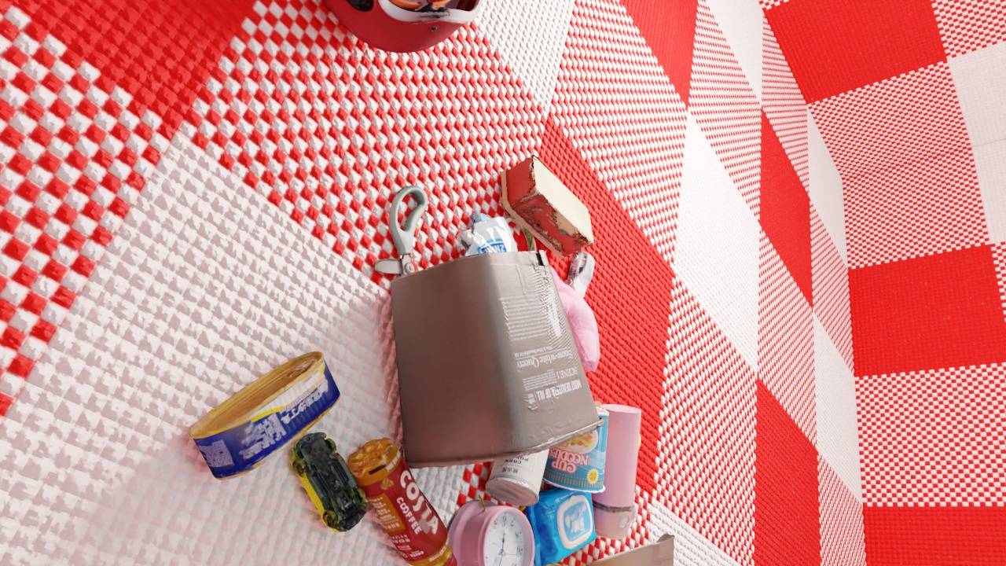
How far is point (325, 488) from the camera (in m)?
0.715
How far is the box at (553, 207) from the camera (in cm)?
112.1
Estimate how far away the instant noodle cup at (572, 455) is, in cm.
102.5
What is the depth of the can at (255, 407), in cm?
67.1
